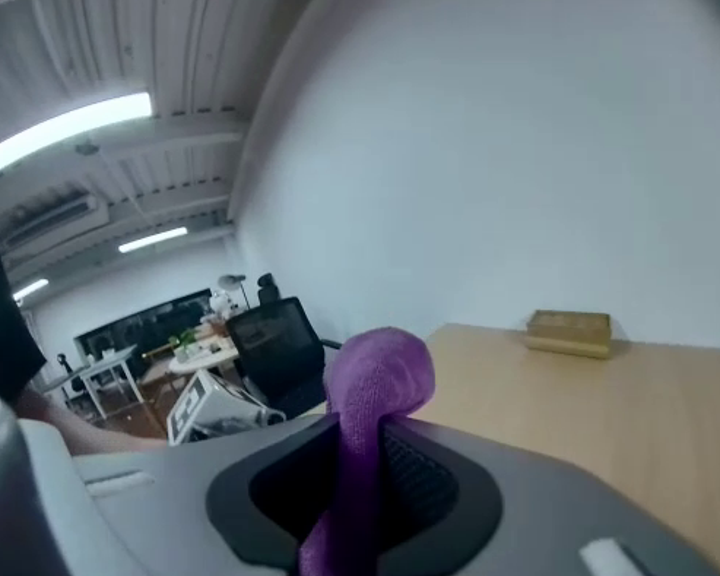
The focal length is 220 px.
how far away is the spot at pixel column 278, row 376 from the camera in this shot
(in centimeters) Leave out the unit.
114.4
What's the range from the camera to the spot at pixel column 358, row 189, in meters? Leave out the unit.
1.072
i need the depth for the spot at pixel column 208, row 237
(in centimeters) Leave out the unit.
382.4
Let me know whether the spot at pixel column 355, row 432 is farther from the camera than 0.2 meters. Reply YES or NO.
NO.
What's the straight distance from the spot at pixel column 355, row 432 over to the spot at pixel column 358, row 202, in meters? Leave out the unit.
1.130
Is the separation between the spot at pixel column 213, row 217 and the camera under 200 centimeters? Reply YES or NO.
NO.
